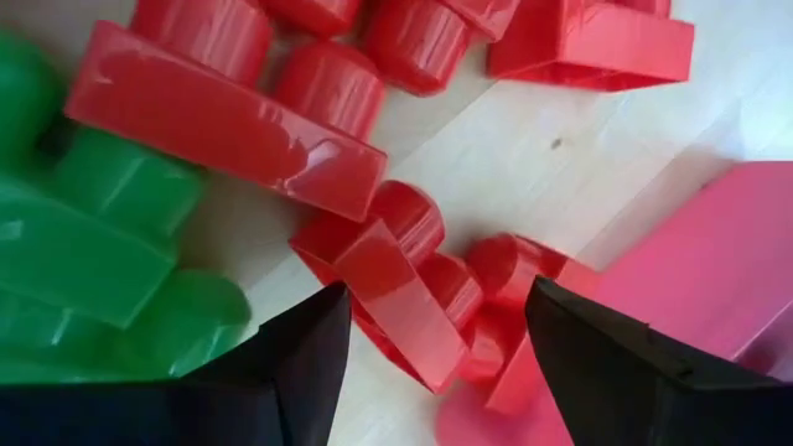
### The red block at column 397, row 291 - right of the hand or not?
no

